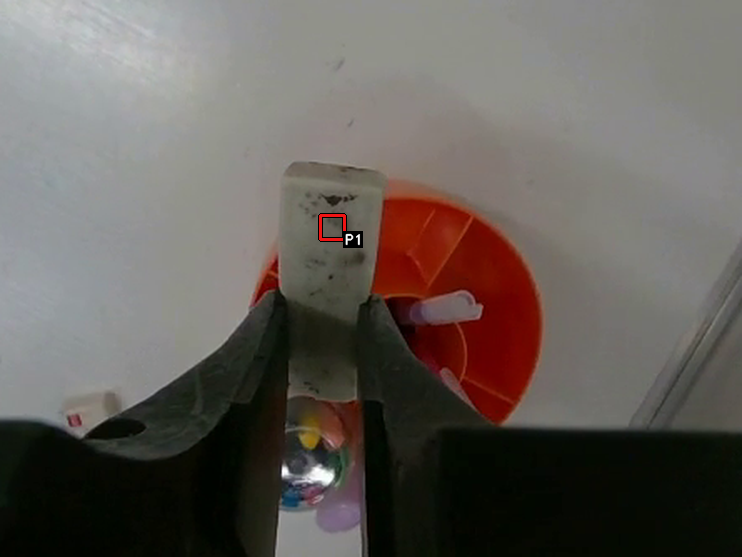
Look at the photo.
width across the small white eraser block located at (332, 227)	1.9 cm
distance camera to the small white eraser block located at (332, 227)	13.3 cm
